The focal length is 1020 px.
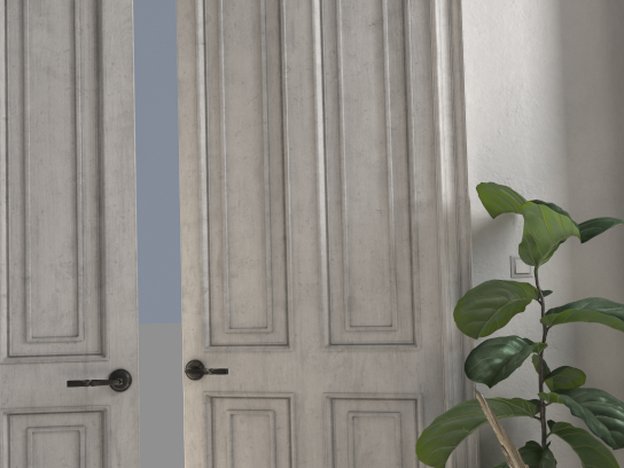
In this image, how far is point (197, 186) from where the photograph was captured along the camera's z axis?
398cm

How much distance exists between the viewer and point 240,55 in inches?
156

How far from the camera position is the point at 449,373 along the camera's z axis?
358 centimetres

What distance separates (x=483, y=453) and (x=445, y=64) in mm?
1391

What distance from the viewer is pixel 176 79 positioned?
43.7 metres

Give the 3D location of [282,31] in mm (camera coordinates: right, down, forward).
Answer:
(-111, -773, 3877)

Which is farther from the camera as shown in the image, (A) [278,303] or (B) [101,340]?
(A) [278,303]

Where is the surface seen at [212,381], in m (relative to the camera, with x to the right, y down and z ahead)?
(-0.38, 0.57, 3.92)

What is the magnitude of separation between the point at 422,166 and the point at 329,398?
0.92 m

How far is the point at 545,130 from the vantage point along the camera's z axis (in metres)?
3.66

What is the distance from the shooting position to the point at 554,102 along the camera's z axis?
3.67 meters

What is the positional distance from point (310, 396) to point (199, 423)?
1.56 feet

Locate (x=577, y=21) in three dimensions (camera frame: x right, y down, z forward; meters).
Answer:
(0.97, -0.78, 3.69)

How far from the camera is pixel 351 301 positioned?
376cm

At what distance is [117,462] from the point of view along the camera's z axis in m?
3.55

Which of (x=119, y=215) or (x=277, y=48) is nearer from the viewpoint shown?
(x=119, y=215)

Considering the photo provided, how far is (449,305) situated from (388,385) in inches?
14.6

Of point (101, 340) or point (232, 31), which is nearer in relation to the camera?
point (101, 340)

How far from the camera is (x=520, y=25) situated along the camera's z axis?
3.68 meters

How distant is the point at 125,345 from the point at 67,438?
0.38 meters

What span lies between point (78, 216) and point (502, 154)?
5.02 ft
